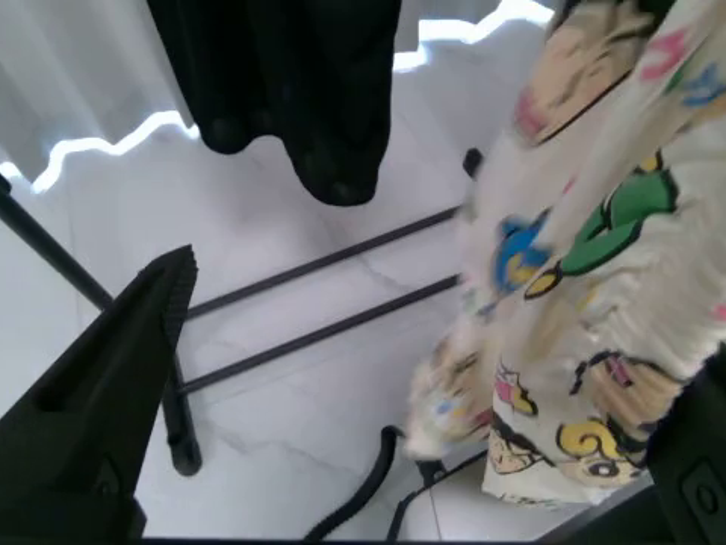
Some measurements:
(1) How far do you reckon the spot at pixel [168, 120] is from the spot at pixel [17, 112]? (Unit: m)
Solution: 0.344
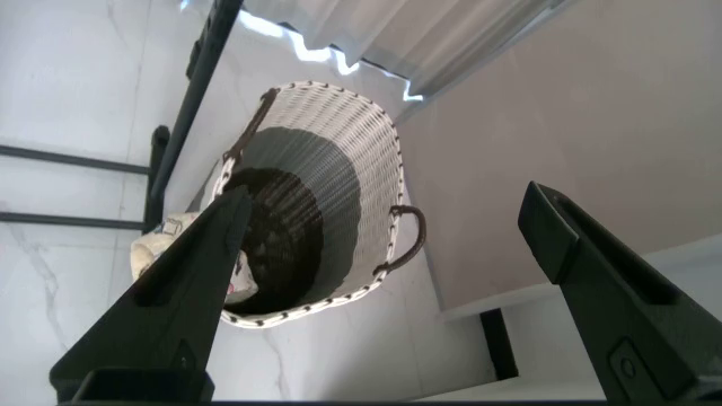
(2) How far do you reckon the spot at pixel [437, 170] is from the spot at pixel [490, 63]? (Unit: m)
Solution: 0.413
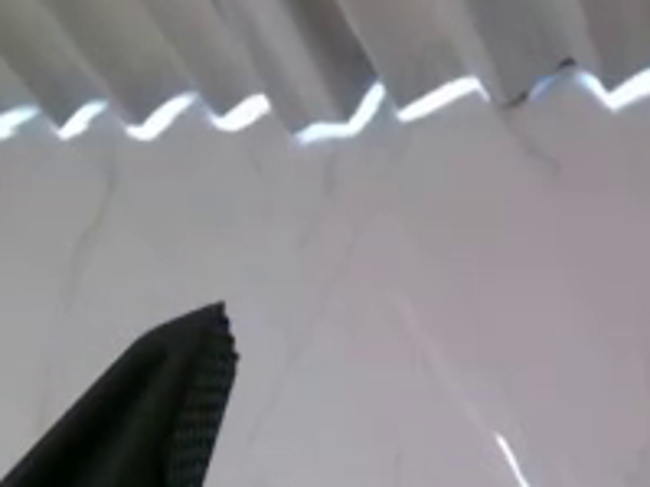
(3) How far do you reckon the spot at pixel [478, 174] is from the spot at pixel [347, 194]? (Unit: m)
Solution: 0.202
